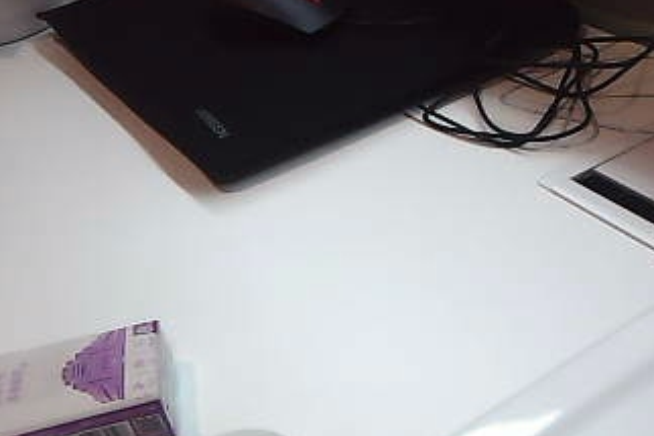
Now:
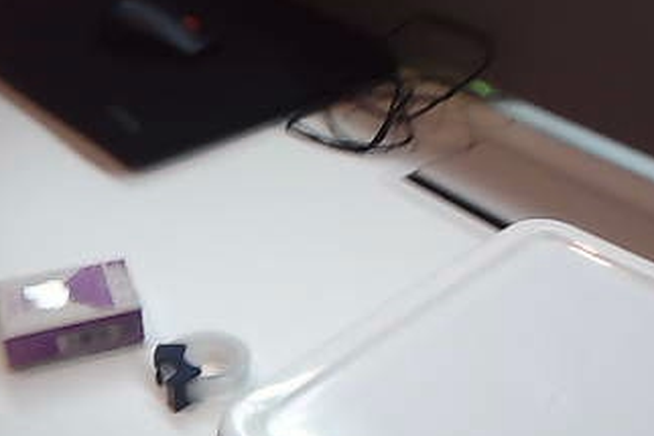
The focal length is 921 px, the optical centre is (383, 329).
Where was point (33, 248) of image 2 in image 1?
[81, 299]
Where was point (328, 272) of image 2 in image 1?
[444, 327]
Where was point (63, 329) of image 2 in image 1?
[55, 429]
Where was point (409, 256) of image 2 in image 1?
[565, 299]
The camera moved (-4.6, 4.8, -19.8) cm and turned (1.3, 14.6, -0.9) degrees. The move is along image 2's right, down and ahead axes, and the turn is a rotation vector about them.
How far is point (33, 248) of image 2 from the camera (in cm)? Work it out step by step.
Same point in image 1: (81, 299)
Lens distortion: small
With the camera's turn undone = (81, 299) rotated by (-1.3, -14.6, 0.9) degrees = (-209, 310)
Parallax in x = -209 - 33 = -242 px
Pixels from centre = -209 - 383 = -592 px
Depth = (focal length * move right - pixels from centre * move ahead) / parallax = (921 * (-4.6) - (-592) * (-19.8)) / (-242) = (-4236.6 - 11721.6) / (-242) = -15958.2 / (-242) = 65.9 cm
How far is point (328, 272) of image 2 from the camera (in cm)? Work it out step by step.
Same point in image 1: (444, 327)
Lens distortion: small
With the camera's turn undone = (444, 327) rotated by (-1.3, -14.6, 0.9) degrees = (207, 347)
Parallax in x = 207 - 328 = -121 px
Pixels from centre = 207 - 383 = -176 px
Depth = (focal length * move right - pixels from centre * move ahead) / parallax = (921 * (-4.6) - (-176) * (-19.8)) / (-121) = (-4236.6 - 3484.8) / (-121) = -7721.4 / (-121) = 63.8 cm
